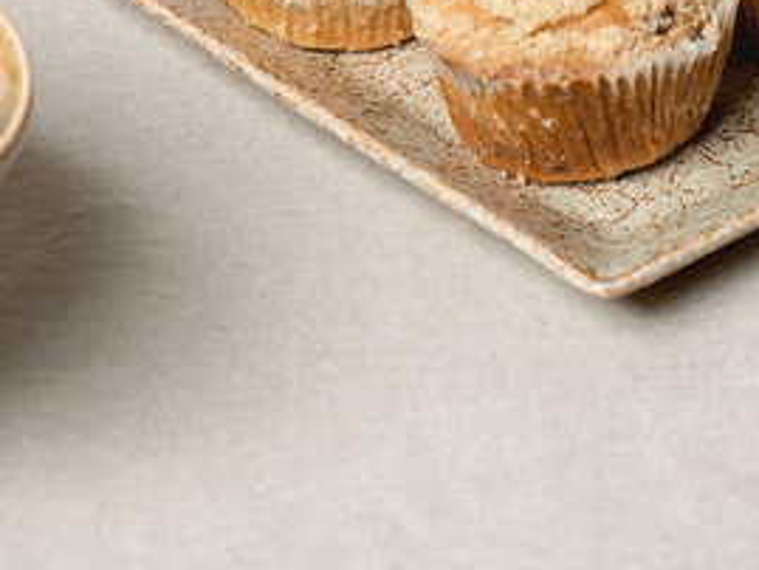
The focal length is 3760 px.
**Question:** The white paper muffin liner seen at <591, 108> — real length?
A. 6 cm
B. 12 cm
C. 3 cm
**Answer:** A. 6 cm

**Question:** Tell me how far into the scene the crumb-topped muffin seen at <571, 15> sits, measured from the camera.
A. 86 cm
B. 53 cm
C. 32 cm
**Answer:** A. 86 cm

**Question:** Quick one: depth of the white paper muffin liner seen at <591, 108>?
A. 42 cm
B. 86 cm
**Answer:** B. 86 cm

